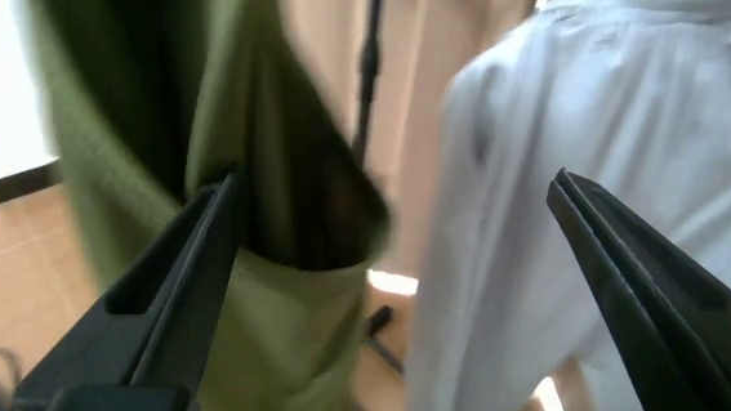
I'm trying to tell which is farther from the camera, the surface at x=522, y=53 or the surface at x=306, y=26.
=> The surface at x=306, y=26.
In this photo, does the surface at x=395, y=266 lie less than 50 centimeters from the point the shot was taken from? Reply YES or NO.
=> NO.
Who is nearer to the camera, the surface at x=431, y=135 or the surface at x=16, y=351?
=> The surface at x=431, y=135.
